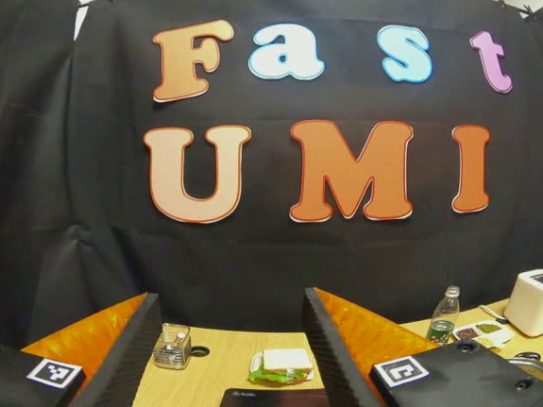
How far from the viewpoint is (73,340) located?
8.6cm

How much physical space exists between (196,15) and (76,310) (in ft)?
3.966

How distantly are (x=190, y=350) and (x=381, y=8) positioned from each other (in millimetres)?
1303

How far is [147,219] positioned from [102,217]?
0.517 feet

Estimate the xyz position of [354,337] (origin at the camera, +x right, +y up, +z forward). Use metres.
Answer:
(0.033, -0.059, 0.104)

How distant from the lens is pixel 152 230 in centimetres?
86.6

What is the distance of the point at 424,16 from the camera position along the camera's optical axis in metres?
0.789

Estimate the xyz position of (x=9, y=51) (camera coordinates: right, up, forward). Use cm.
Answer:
(-68.6, 43.6, 47.1)

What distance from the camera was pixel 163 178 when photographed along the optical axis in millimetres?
854

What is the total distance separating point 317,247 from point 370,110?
472mm

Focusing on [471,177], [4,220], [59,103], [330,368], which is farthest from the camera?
[471,177]

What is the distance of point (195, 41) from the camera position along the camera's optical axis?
83.8 cm

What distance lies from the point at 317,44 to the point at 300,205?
563 millimetres

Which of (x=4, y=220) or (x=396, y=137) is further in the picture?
(x=396, y=137)

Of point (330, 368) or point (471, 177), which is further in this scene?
point (471, 177)

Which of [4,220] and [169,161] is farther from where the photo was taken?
[169,161]

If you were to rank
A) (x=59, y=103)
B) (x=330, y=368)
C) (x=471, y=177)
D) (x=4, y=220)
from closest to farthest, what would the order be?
(x=330, y=368), (x=4, y=220), (x=59, y=103), (x=471, y=177)

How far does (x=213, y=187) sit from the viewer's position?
85.1 cm

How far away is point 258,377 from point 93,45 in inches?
48.72

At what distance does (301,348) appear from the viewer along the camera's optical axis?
24.80 inches

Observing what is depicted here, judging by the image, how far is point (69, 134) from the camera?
78.8 centimetres

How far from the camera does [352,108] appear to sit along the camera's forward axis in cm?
81.8

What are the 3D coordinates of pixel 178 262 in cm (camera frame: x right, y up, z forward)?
(-27.3, -20.8, 87.1)
